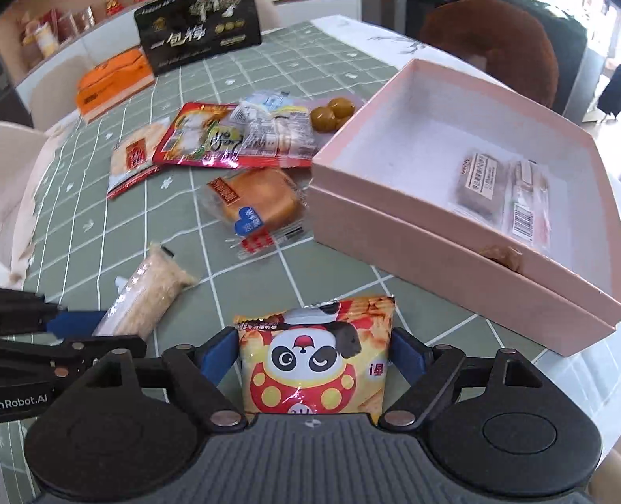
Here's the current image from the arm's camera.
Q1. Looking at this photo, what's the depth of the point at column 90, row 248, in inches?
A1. 8.6

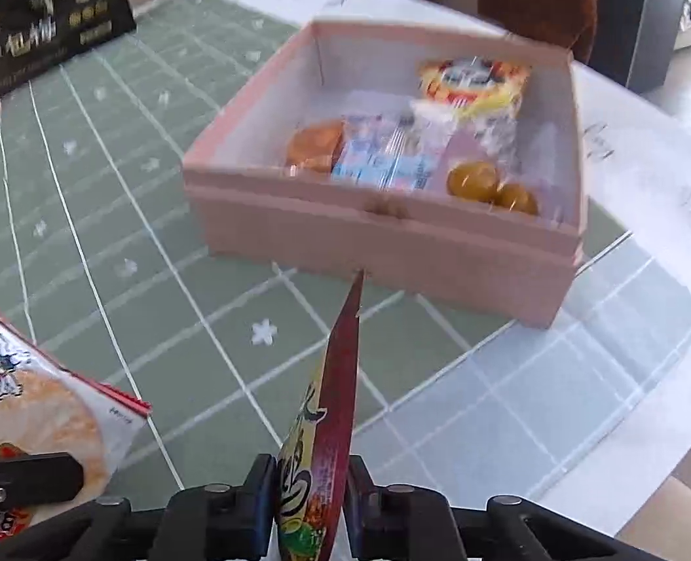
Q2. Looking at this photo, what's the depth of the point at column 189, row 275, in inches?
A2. 10.9

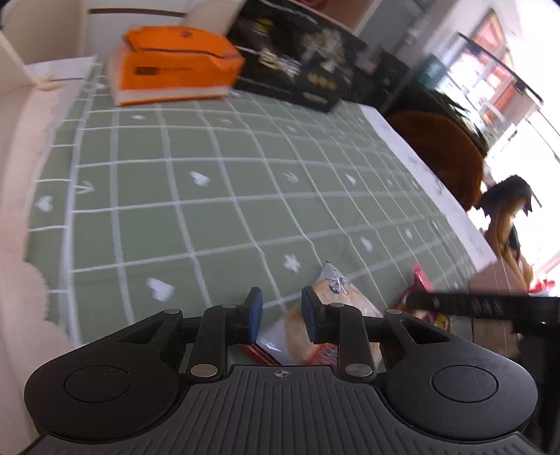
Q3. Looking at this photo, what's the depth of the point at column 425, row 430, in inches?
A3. 1.4

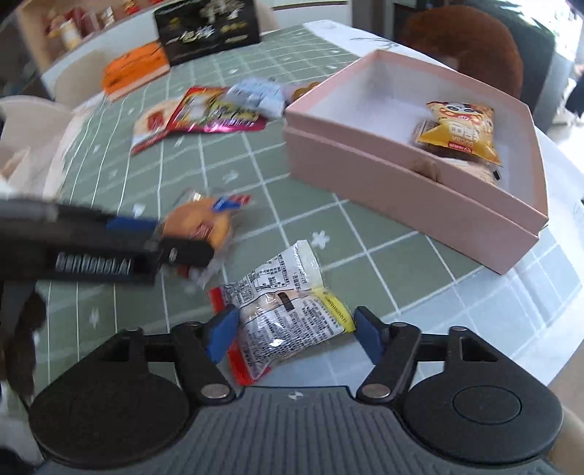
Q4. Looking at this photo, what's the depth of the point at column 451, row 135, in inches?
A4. 8.0

